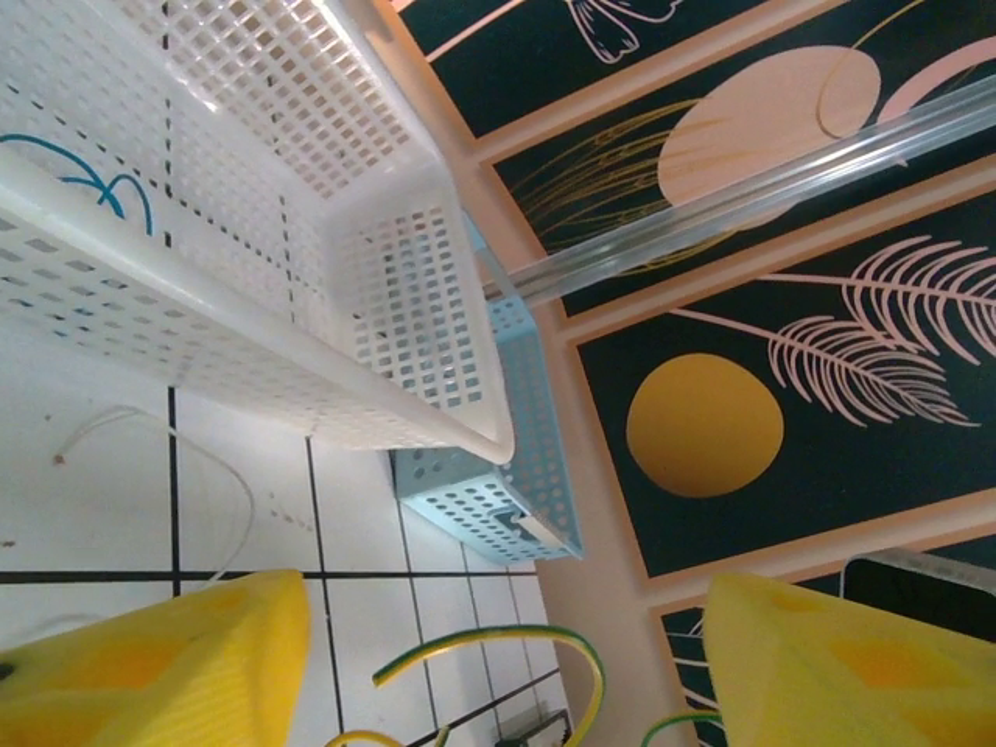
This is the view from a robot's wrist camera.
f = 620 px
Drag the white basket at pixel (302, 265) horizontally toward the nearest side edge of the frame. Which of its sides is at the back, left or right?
right
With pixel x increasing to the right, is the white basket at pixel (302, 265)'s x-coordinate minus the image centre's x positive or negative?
negative
